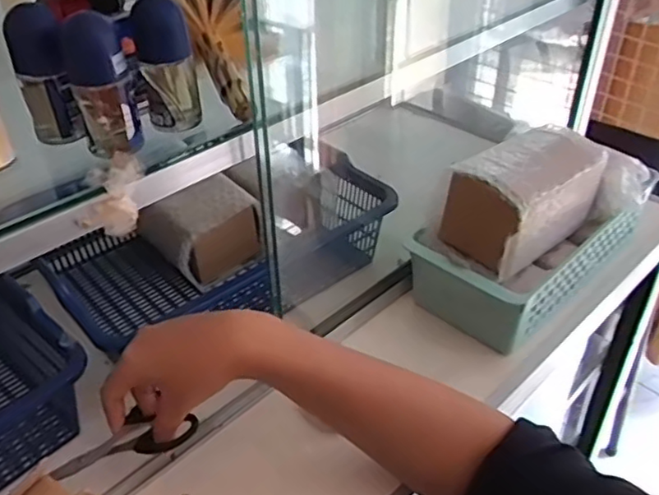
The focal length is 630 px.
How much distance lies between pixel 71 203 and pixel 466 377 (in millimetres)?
424

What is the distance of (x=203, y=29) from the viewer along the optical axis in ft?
1.689

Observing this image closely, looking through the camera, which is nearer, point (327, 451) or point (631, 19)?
point (327, 451)

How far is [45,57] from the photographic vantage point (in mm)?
403

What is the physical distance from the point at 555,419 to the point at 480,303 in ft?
1.539

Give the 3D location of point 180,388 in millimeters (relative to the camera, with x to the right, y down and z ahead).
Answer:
(-107, 101, 448)

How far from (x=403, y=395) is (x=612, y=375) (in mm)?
722

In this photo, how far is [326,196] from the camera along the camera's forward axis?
74.5 cm

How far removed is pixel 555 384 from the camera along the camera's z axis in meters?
0.908

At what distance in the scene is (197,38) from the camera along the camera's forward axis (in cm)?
51.2

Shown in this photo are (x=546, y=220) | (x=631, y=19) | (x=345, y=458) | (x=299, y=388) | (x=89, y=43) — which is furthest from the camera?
(x=631, y=19)

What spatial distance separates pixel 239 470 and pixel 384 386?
14.5 cm

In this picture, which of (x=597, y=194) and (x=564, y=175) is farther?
(x=597, y=194)

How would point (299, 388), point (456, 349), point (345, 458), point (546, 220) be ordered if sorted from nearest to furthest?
point (299, 388) → point (345, 458) → point (546, 220) → point (456, 349)

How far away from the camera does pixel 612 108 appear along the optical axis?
5.785ft

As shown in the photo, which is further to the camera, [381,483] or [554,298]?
[554,298]

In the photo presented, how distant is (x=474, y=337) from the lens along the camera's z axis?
622 millimetres

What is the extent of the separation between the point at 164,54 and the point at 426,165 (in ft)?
2.240

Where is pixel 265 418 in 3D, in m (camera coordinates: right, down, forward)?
(-0.052, 0.140, 0.514)

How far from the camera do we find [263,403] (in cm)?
51.7

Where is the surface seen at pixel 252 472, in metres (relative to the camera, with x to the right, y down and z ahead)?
(-0.062, 0.180, 0.502)

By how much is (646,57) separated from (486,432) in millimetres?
1558

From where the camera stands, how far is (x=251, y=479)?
1.641 feet
